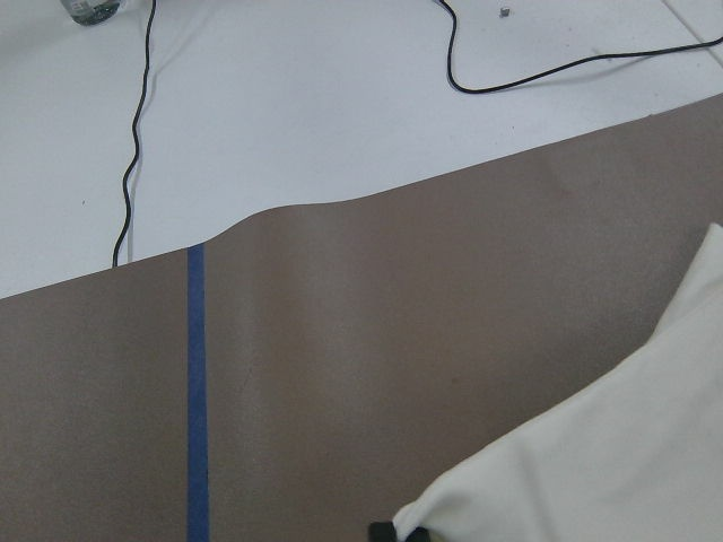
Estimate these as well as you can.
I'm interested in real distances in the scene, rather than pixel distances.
Q: Distance of pixel (696, 24) relative to pixel (358, 504)? No need to be exact.
A: 20 inches
Q: For this image, determine the depth of pixel (254, 124). No need to be exact.
A: 20 inches
Q: How far away from the viewer does pixel (697, 79) sit? No need to be exact.
A: 17 inches
Q: Work out whether pixel (696, 24) or pixel (22, 189) is the more distant one.
A: pixel (22, 189)
Q: Depth reading at pixel (482, 25)? No need to be exact.
A: 20 inches
Q: I need to know: is pixel (212, 313) over 8 inches from the camera?
A: yes
